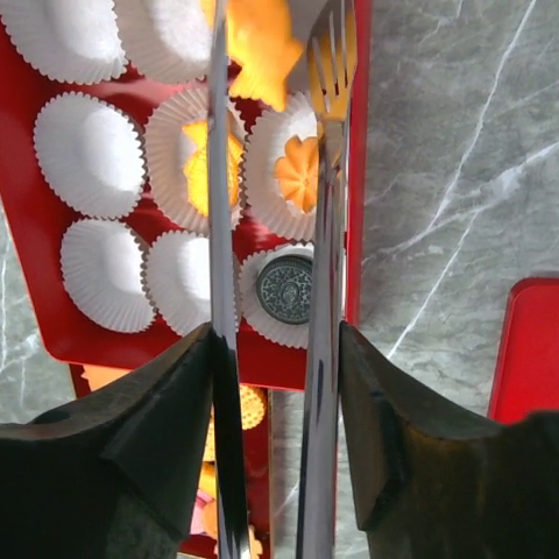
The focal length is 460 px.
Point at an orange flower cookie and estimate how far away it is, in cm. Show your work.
Pixel: (296, 169)
Edges: (295, 135), (295, 205)
Size in pixels = 205 − 135 = 70 px
Actual size ≈ 3.9 cm
Depth = focal length × actual size / size in pixels = 460 × 3.9 / 70 = 25.6 cm
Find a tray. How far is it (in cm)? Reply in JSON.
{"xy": [8, 90], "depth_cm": 25.0}
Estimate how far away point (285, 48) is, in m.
0.21
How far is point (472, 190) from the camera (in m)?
0.26
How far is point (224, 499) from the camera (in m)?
0.12
